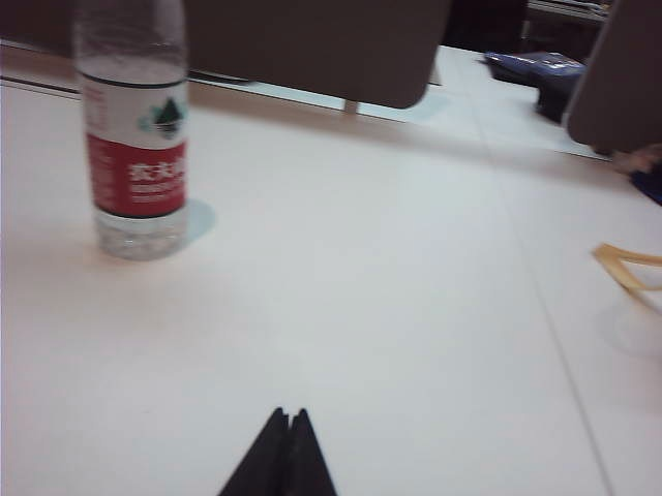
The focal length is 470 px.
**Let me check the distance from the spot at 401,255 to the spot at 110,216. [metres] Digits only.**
0.227

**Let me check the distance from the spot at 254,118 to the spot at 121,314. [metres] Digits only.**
0.383

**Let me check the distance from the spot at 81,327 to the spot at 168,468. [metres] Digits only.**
0.112

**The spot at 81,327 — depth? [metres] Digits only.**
0.284

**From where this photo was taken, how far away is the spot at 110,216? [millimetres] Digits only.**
325

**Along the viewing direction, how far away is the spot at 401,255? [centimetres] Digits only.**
40.1

